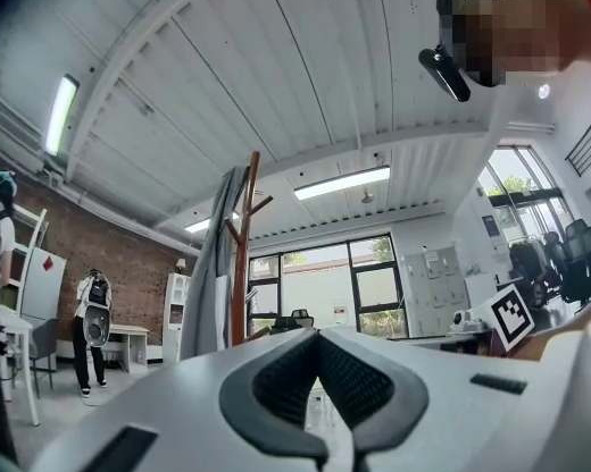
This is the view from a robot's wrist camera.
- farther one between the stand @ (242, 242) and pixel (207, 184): pixel (207, 184)
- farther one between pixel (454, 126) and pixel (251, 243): pixel (251, 243)
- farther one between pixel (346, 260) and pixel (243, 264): pixel (346, 260)
